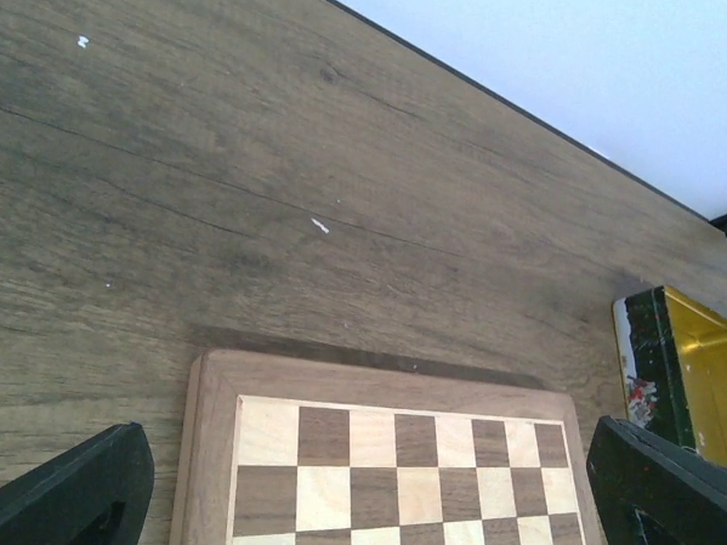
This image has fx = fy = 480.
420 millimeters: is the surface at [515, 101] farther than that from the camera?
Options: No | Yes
Yes
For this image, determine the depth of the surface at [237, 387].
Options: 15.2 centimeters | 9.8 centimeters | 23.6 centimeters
23.6 centimeters
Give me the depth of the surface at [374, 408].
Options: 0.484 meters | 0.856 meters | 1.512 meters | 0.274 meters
0.274 meters
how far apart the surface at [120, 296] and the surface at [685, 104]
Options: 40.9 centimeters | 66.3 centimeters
66.3 centimeters
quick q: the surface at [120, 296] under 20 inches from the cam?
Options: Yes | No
Yes
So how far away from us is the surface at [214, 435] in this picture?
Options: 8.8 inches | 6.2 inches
8.8 inches
